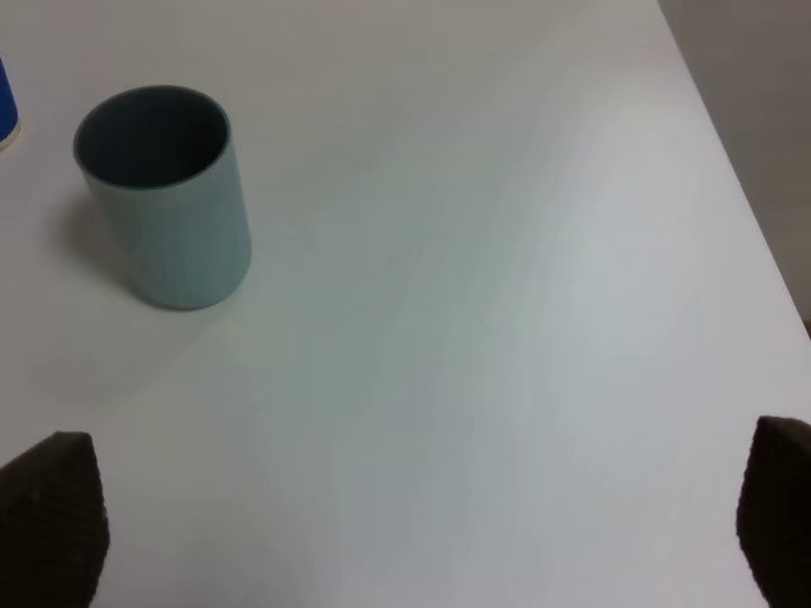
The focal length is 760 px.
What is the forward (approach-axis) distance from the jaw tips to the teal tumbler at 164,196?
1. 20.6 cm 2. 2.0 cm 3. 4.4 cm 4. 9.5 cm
1
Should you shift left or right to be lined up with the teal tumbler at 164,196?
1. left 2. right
1
